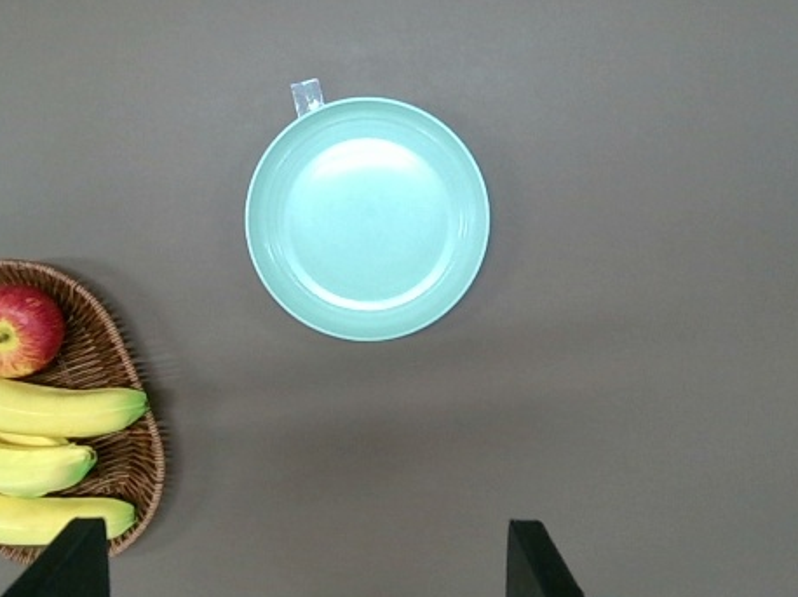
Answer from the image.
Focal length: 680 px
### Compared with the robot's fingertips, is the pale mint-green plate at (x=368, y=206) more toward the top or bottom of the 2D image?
The pale mint-green plate at (x=368, y=206) is nearer the top of the 2D image than the robot's fingertips.

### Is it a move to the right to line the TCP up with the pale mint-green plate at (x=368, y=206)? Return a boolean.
true

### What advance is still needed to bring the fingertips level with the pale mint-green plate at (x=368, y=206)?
Looks like 40.9 centimeters.

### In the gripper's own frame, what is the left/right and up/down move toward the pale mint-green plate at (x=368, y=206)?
It's 2.3 centimeters to the right and 8.8 centimeters up in the gripper's frame.

